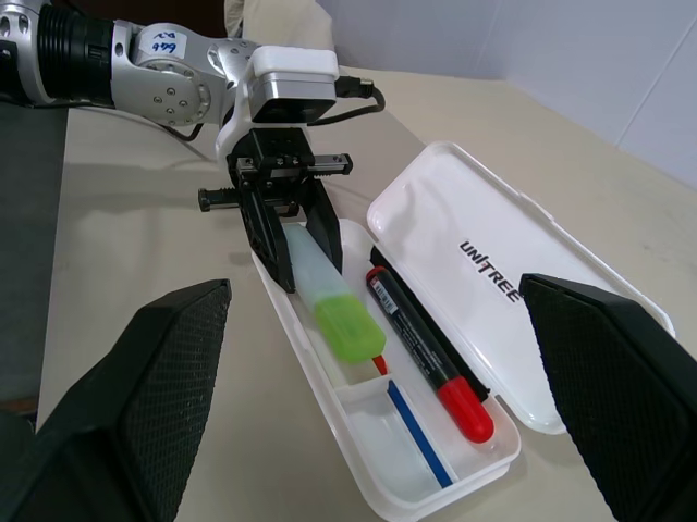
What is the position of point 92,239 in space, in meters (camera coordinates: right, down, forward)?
(-0.171, -0.014, 0.290)

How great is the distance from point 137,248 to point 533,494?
27.8cm

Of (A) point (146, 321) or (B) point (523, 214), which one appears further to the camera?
(B) point (523, 214)

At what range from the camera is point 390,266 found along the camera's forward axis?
0.990 feet

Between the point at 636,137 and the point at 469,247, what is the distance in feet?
1.959

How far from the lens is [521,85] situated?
0.826 metres

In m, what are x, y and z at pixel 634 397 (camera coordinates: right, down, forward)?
(0.044, 0.021, 0.064)

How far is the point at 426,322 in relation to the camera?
26.7 centimetres

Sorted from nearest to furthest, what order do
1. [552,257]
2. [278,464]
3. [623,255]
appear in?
[278,464], [552,257], [623,255]

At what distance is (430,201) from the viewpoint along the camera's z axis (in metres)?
0.309

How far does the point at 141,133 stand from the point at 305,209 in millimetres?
210

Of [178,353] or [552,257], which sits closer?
[178,353]

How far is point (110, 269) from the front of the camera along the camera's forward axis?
0.901 feet

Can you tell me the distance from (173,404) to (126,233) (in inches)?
10.51

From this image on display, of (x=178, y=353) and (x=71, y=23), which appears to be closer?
(x=178, y=353)

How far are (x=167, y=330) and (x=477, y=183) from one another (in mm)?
262

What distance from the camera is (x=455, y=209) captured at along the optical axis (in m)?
0.297

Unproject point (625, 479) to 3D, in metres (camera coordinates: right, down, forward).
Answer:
(0.044, 0.034, 0.066)

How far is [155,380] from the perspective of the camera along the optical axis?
6.3 centimetres

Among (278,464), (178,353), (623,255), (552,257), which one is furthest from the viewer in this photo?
(623,255)

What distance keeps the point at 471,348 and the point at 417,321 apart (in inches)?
1.45

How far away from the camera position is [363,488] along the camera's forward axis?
19.4cm

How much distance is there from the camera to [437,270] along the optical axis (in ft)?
0.964
